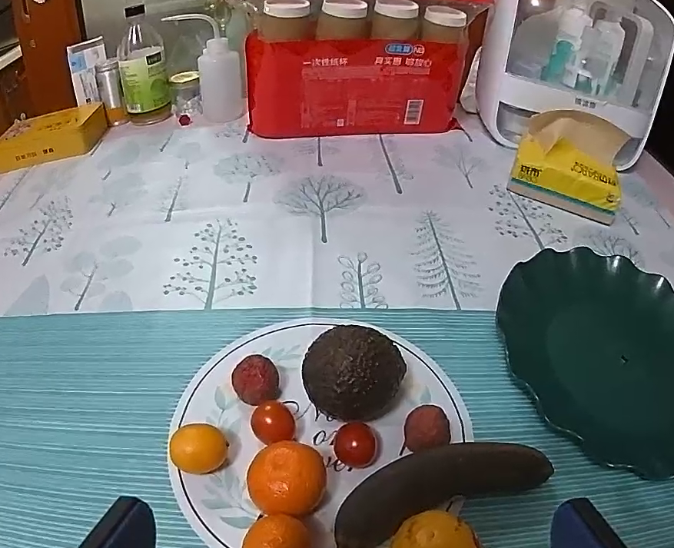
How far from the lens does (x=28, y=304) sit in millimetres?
385

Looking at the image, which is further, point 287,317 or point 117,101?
point 117,101

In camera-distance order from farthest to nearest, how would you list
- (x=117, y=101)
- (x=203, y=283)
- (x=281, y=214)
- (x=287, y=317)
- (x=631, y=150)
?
1. (x=117, y=101)
2. (x=631, y=150)
3. (x=281, y=214)
4. (x=203, y=283)
5. (x=287, y=317)

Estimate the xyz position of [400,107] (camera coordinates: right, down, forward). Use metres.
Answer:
(0.083, -0.229, 0.614)

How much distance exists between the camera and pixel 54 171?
59.0 centimetres

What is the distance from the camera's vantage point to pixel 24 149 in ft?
1.97

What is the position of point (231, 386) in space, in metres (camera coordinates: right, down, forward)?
(-0.072, 0.075, 0.309)

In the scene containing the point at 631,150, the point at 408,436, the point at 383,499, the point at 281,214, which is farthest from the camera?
the point at 631,150

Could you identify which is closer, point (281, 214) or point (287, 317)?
point (287, 317)

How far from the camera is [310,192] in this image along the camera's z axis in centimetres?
51.8

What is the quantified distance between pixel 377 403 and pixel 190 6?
72.9cm

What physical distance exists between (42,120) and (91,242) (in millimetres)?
371

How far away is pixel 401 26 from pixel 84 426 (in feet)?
1.80

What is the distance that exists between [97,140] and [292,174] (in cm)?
34.9

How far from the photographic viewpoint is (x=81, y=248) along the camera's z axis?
0.45 metres

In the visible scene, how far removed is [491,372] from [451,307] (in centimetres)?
7.1

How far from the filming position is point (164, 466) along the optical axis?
0.27 metres

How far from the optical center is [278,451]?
0.25 m

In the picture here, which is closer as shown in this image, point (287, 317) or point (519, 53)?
point (287, 317)

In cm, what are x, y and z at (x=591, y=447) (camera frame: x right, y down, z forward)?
(16.8, 10.7, 26.2)

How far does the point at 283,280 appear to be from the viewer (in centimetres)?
40.7

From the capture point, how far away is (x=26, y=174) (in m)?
0.60

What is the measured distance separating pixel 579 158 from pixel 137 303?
0.50 metres
